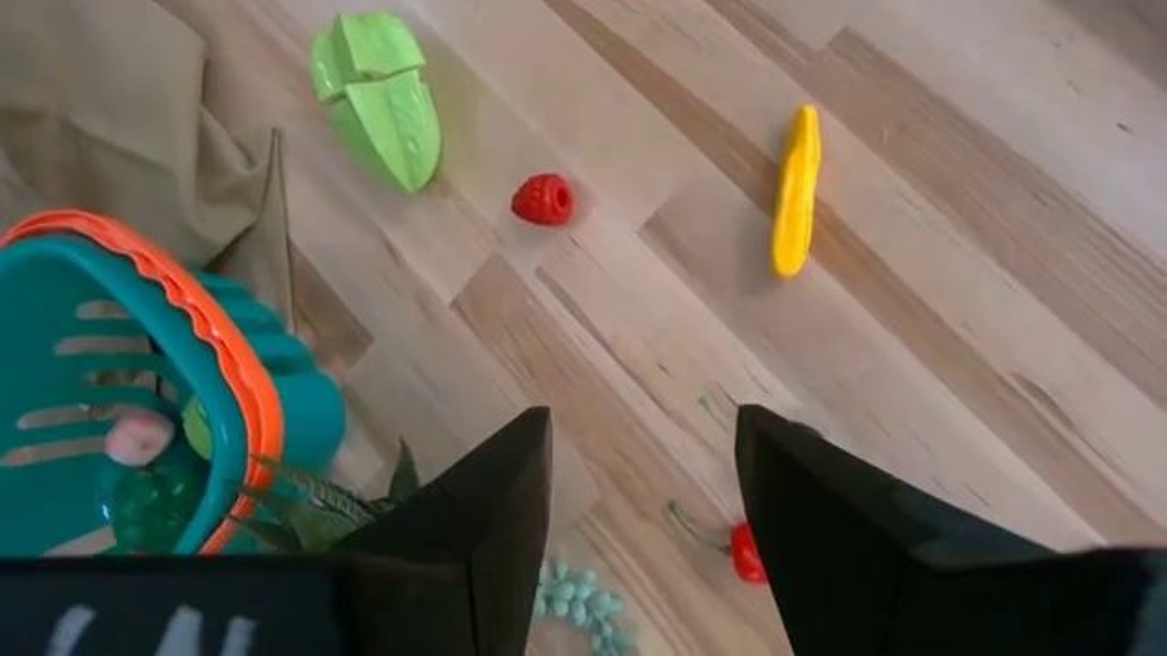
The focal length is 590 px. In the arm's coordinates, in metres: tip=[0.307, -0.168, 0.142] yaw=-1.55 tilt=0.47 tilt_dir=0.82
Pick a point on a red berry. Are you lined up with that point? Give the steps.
Red berry: at (540, 203)
Where the gripper would land: (740, 362)
Gap right in the image ≈ -0.081 m
Gap up in the image ≈ 0.066 m
Image right, in the arm's axes = (cos(yaw), sin(yaw)) = (cos(-1.55), sin(-1.55)) = (0.021, -1.000)
Image up, in the arm's axes = (-sin(yaw), cos(yaw)) = (1.000, 0.021)
Move = gap right · image right + gap up · image up = -0.081 · (0.021, -1.000) + 0.066 · (1.000, 0.021) = (0.064, 0.082) m
Target = tip + move = (0.307, -0.168) + (0.064, 0.082) = (0.371, -0.086) m
Length of the move = √(0.064² + 0.082²) = 0.104 m
Lined up (within 0.02 m)? 0.104 ≥ 0.02, so no
